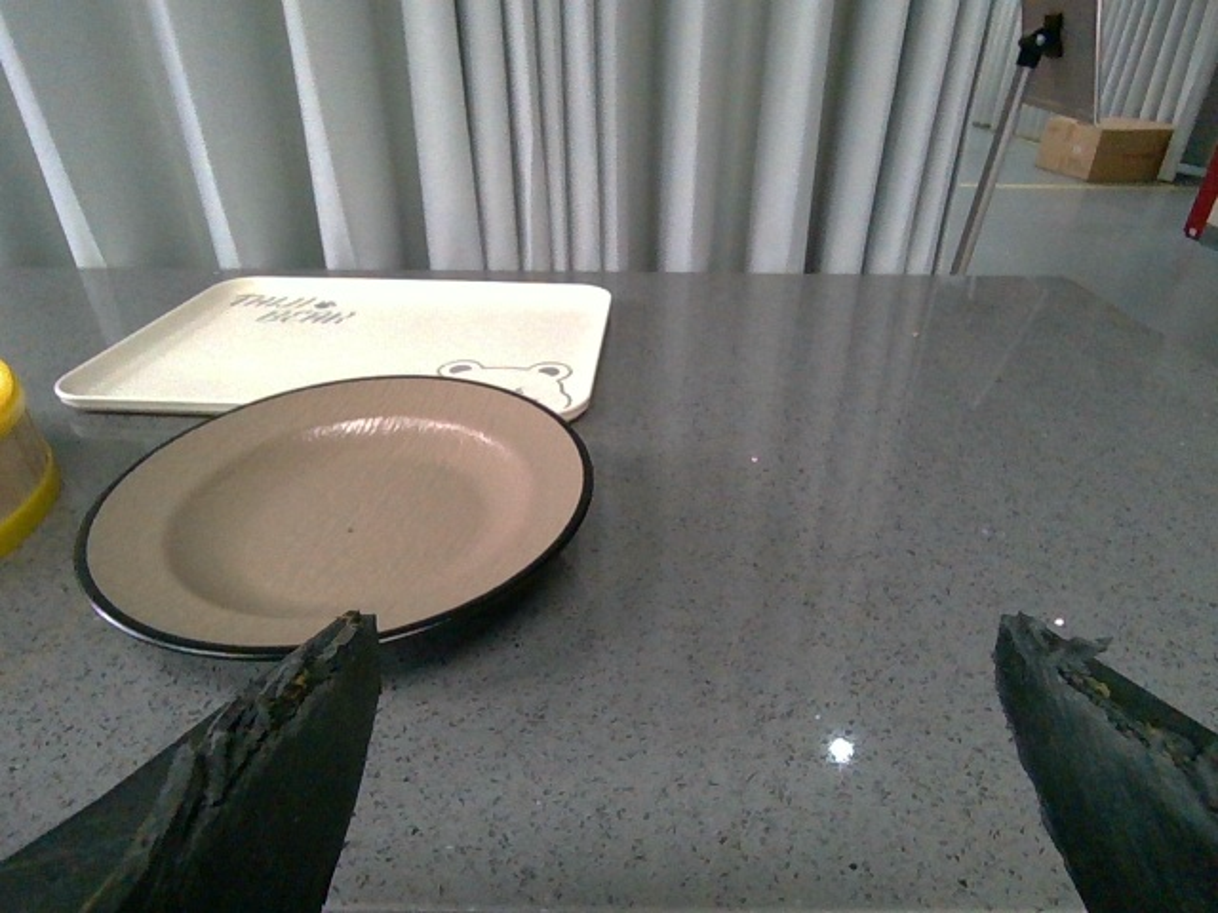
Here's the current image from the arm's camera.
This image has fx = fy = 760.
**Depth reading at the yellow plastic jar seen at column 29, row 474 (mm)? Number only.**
399

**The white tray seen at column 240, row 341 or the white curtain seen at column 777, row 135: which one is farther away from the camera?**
white curtain

